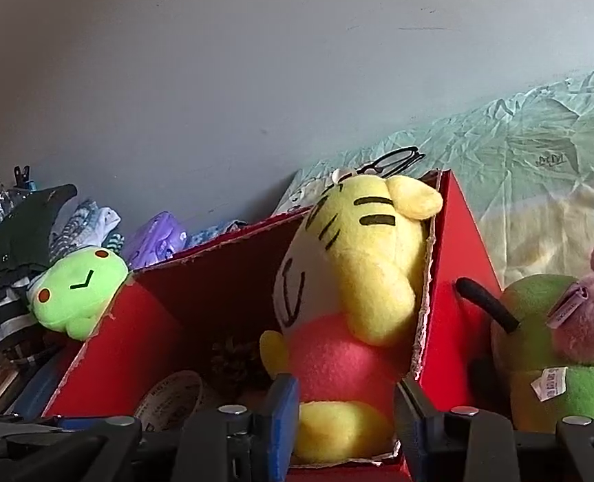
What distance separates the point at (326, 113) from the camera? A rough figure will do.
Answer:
~0.72 meters.
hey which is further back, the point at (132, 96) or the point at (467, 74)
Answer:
The point at (132, 96).
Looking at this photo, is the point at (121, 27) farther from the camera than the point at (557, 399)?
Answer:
Yep.
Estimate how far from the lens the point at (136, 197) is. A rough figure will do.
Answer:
~0.94 meters.
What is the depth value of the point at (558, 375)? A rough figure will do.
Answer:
~0.18 meters.
